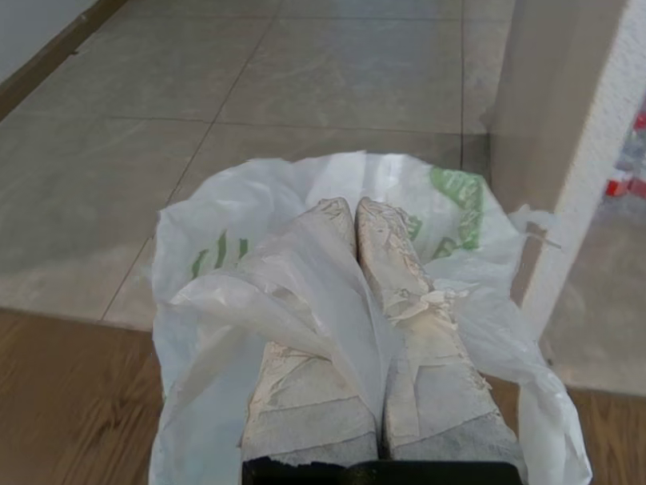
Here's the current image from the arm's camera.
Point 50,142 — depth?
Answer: 50.2 in
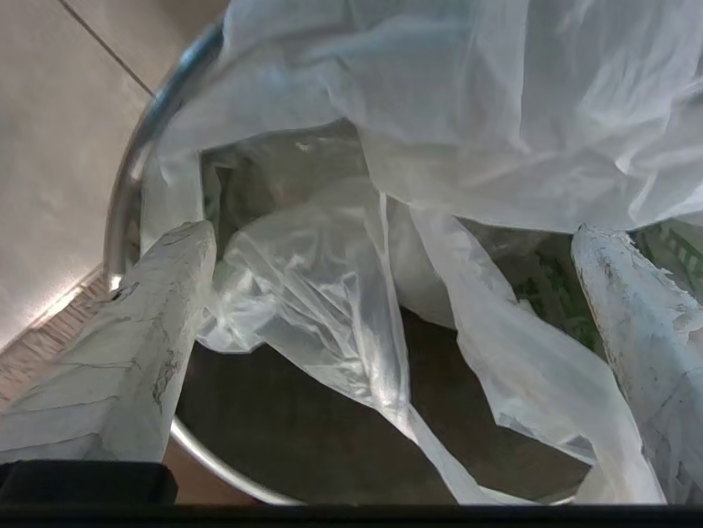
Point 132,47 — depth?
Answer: 14.0 in
